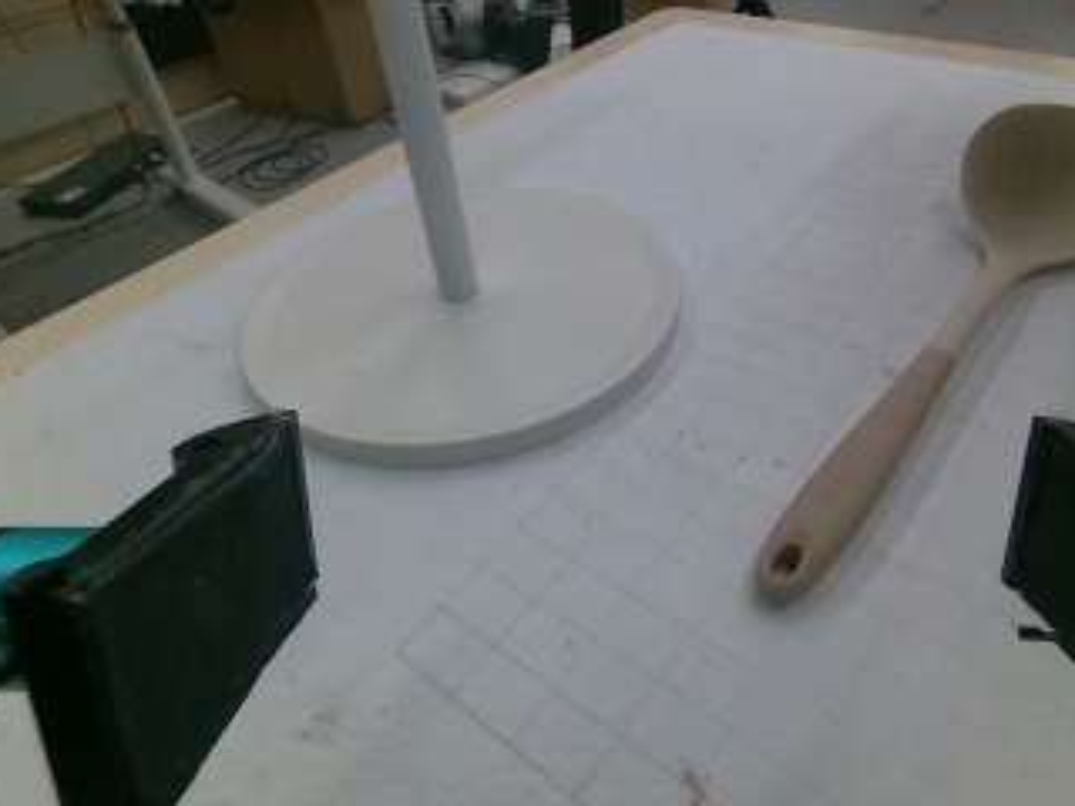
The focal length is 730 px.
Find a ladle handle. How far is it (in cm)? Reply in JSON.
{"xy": [824, 515], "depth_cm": 23.9}
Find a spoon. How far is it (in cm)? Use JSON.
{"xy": [1066, 166], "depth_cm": 35.9}
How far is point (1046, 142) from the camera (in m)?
0.361
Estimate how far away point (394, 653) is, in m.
0.231
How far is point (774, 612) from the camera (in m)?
0.232
